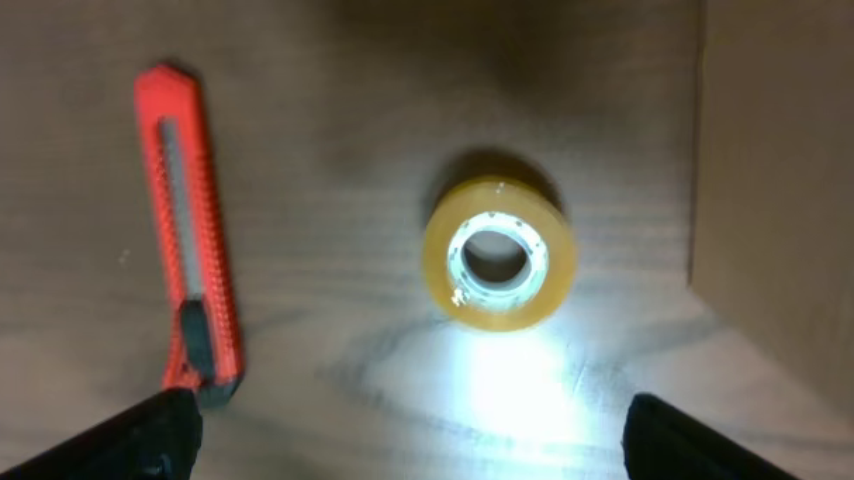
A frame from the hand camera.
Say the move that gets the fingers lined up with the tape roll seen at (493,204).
Right: 3.0 cm and up: 1.8 cm

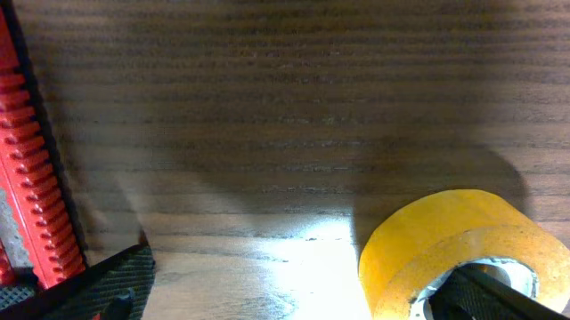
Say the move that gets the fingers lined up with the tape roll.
Right: 4.5 cm and up: 2.4 cm

